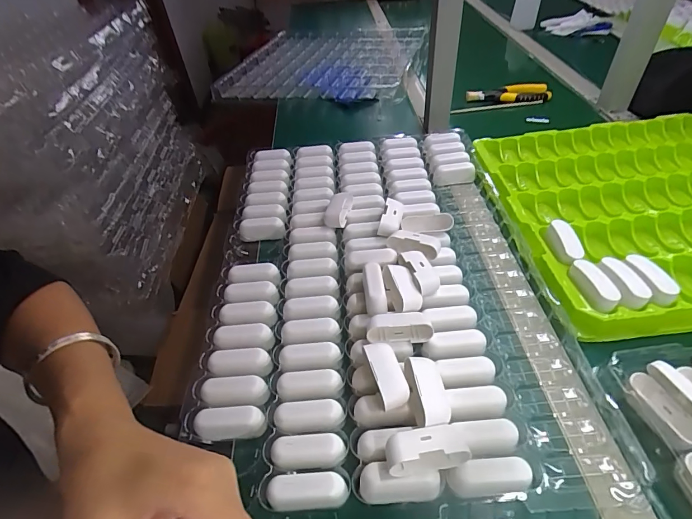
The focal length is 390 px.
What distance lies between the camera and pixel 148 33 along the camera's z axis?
106.5cm

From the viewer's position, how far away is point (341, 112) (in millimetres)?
881

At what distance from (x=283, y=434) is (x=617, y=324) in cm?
35.1

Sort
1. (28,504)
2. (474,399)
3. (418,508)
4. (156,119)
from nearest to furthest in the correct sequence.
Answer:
(28,504), (418,508), (474,399), (156,119)

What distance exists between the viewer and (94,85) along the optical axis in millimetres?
777

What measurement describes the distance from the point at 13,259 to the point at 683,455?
1.882 ft

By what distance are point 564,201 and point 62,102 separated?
84.9 centimetres

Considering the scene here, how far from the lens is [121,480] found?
0.628 ft

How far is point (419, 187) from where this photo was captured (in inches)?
22.74

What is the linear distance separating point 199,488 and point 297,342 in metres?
0.222

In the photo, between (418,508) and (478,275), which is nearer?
(418,508)

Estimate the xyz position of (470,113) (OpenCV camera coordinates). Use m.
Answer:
(0.259, -0.305, 0.813)

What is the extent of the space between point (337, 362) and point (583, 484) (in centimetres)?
23.0

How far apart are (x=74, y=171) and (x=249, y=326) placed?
55.1 centimetres

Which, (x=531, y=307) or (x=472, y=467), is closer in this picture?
(x=472, y=467)

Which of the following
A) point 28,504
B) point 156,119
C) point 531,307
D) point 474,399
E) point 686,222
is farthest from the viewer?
point 156,119

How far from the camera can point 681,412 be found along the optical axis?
34.2cm

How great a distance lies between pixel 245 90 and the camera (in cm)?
96.9

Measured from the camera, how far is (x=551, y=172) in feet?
1.997

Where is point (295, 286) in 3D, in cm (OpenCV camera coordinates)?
(-6.1, 3.2, 46.4)

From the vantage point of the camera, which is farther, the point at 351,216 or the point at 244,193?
the point at 244,193

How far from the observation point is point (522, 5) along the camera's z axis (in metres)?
1.048

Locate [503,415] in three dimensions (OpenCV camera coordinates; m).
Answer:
(0.138, 0.136, 0.340)
